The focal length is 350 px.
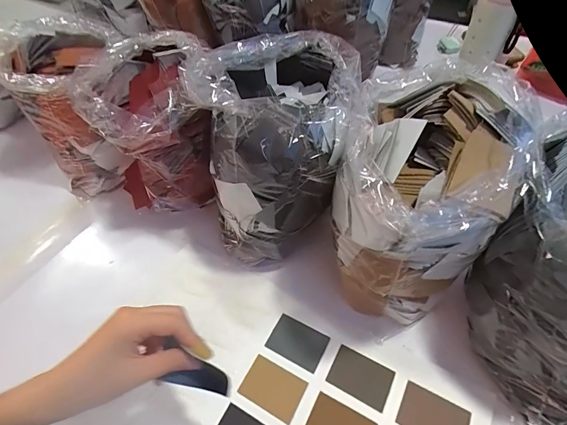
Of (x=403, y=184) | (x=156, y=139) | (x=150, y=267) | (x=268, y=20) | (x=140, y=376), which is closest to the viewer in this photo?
(x=140, y=376)

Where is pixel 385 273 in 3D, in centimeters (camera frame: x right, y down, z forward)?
(11.7, 7.1, 40.4)

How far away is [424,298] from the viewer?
0.41 metres

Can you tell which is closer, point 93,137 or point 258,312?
point 258,312

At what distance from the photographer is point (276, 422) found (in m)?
0.38

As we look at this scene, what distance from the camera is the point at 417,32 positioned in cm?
82.2

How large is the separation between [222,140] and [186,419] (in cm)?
31.4

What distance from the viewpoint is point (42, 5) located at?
4.253ft

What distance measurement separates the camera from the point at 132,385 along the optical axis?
284 mm

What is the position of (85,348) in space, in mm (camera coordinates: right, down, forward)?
(-159, 109, 277)

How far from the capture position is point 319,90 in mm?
478

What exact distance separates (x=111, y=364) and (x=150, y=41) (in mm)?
436

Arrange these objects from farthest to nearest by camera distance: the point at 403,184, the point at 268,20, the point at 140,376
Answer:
the point at 268,20, the point at 403,184, the point at 140,376

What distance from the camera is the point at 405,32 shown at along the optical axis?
31.45 inches

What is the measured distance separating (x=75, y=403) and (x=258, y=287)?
0.826 ft

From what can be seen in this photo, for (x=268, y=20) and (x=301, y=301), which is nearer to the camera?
(x=301, y=301)

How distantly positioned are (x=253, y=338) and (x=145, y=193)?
0.27 metres

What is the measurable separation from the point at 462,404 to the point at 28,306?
565 mm

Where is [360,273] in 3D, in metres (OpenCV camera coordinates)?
(0.090, 0.072, 0.410)

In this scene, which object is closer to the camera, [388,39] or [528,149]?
[528,149]

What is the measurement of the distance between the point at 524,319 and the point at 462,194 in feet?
0.47

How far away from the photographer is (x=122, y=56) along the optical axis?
508 millimetres

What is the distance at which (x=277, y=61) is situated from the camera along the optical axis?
462mm
